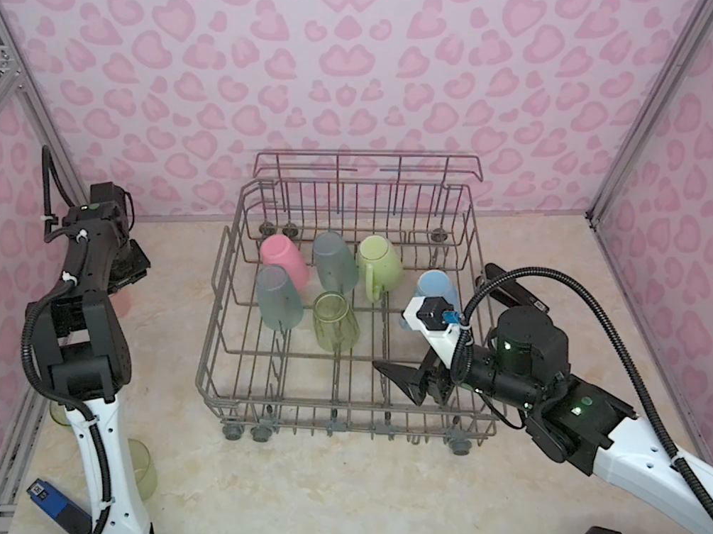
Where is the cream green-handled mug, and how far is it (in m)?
(380, 263), 0.970 m
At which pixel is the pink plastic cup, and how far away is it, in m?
(279, 249), 0.982 m
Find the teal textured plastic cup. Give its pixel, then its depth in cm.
(337, 269), 101.1 cm
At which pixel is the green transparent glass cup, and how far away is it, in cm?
(334, 322), 90.9 cm
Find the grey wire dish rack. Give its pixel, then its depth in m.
(320, 265), 1.017 m
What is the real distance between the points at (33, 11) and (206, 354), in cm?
65.1
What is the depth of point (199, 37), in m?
0.943
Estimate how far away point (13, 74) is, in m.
0.927
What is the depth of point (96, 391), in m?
0.651
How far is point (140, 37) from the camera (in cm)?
93.8
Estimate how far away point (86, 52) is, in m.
0.961
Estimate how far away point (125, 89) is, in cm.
101.4
